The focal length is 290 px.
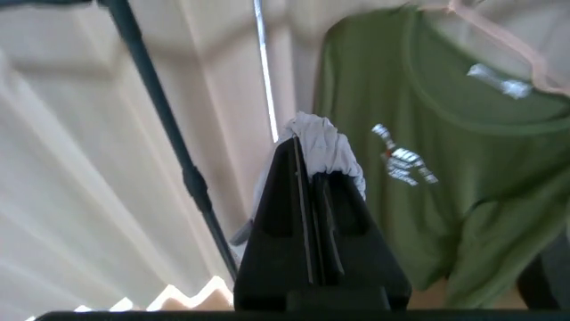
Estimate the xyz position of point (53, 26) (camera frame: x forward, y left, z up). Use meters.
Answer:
(0.446, 0.341, 0.200)

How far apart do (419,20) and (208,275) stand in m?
1.096

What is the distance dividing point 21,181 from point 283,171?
2.589 feet

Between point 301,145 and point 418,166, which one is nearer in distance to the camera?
point 301,145

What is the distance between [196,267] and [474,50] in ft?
3.354

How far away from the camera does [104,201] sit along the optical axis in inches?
28.96

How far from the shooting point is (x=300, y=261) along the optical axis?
7.4 cm

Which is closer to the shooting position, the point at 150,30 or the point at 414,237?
the point at 150,30

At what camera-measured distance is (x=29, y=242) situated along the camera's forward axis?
2.604 feet

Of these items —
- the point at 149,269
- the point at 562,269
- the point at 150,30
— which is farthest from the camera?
the point at 149,269

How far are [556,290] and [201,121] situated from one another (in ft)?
3.639

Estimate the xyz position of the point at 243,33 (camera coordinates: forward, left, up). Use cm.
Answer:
(47.9, 5.7, 20.4)

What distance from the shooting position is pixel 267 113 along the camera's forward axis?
59.8 centimetres

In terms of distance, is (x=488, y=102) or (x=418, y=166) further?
(x=418, y=166)

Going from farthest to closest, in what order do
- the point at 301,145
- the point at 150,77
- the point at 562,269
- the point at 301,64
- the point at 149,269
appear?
the point at 149,269 → the point at 562,269 → the point at 301,64 → the point at 150,77 → the point at 301,145

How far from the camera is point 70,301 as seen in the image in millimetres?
1057

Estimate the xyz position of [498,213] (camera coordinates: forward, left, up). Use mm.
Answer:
(404, -308, -78)

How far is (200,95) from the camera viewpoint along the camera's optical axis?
0.601 meters

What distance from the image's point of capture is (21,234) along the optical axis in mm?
762

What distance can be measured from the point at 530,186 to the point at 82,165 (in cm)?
77.5

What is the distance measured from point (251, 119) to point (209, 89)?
0.345ft

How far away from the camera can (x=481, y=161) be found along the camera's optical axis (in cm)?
39.7

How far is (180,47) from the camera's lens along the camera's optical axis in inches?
20.45
